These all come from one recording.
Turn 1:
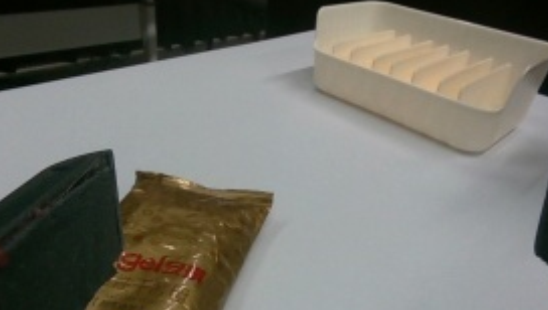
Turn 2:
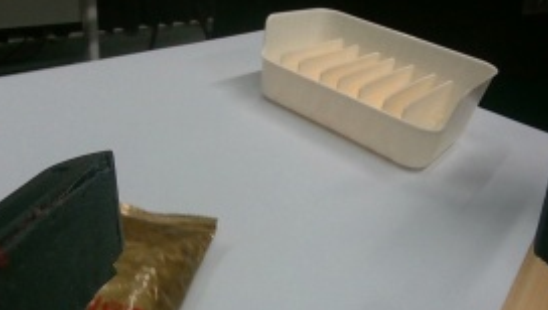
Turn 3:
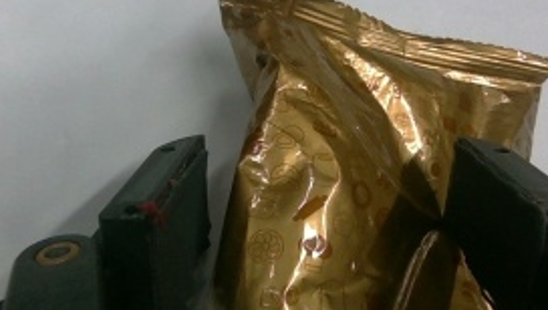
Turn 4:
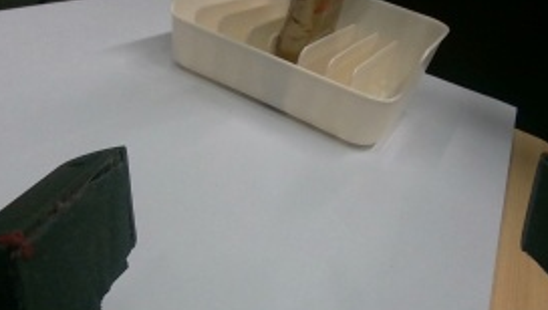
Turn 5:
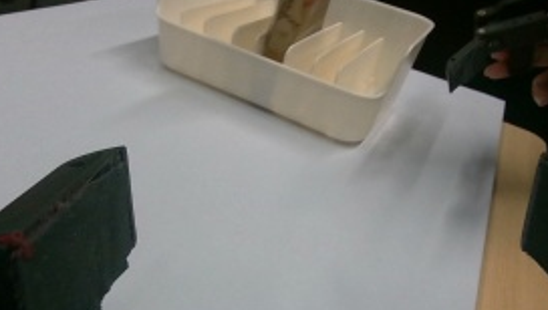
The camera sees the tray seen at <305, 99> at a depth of three hundred fifty-six millimetres.
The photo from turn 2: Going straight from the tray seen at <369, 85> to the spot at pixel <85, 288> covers three hundred ninety-seven millimetres.
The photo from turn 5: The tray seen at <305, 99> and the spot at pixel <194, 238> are one hundred fifty-eight millimetres apart.
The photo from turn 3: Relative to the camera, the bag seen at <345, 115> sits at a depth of eighty-three millimetres.
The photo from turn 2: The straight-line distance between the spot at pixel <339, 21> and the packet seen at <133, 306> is four hundred forty-three millimetres.
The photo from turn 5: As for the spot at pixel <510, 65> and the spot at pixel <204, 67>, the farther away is the spot at pixel <204, 67>.
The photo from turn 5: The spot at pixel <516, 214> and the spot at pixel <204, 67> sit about two hundred ninety-five millimetres from each other.
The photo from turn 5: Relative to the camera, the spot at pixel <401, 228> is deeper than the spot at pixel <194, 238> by forty-two millimetres.
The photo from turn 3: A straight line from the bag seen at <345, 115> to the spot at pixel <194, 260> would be forty millimetres long.
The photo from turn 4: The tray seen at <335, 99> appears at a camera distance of three hundred forty-five millimetres.
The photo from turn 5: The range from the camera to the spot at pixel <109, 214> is eighty-seven millimetres.
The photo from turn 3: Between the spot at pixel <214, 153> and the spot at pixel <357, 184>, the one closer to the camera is the spot at pixel <357, 184>.
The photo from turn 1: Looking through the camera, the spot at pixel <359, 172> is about three hundred seventy-two millimetres away.
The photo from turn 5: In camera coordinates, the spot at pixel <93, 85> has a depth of three hundred seventy-one millimetres.
